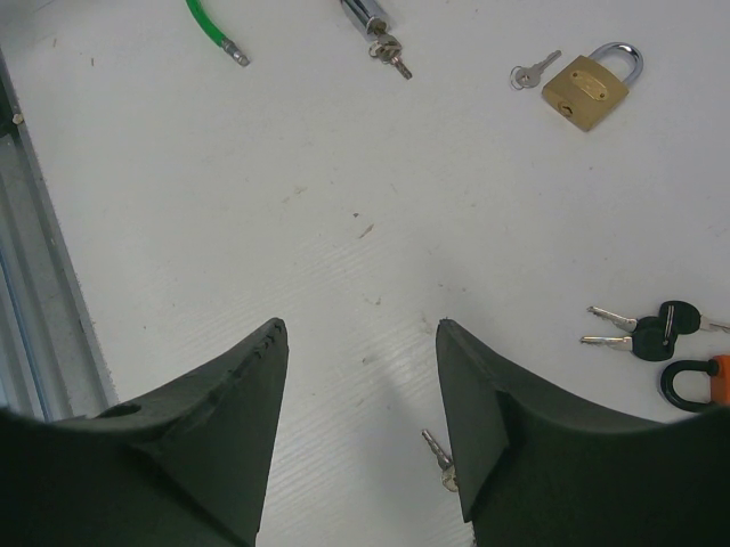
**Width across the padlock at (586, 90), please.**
4.6 cm

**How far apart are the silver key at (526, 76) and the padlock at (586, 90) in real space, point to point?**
5.0 cm

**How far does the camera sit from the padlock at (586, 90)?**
32.6 cm

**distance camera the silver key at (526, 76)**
35.4 cm

